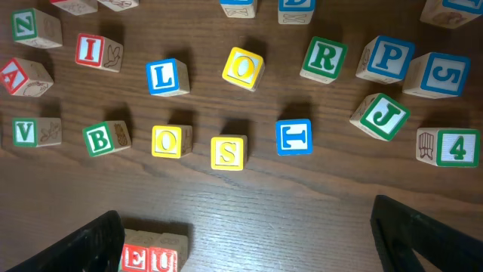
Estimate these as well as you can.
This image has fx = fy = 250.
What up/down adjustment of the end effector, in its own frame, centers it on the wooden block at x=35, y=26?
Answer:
up by 0.069 meters
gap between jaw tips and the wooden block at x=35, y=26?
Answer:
0.295 meters
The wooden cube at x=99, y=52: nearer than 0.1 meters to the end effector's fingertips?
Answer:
no
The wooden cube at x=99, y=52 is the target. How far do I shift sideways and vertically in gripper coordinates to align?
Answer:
left by 0.137 meters, up by 0.046 meters
